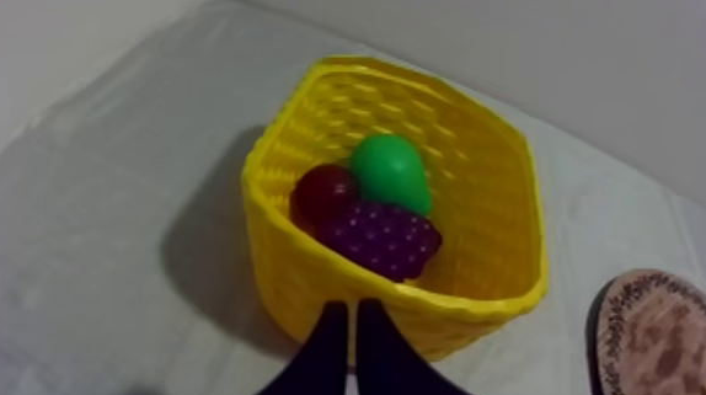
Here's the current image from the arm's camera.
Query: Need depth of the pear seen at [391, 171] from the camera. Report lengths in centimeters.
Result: 35.3 cm.
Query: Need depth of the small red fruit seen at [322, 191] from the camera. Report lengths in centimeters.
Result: 33.6 cm.
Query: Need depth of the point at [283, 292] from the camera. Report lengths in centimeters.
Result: 25.0 cm.
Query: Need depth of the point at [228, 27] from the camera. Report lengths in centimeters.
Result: 57.5 cm.
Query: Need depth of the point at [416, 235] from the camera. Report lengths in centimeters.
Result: 31.6 cm.
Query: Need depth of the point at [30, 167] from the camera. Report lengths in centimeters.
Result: 32.9 cm.
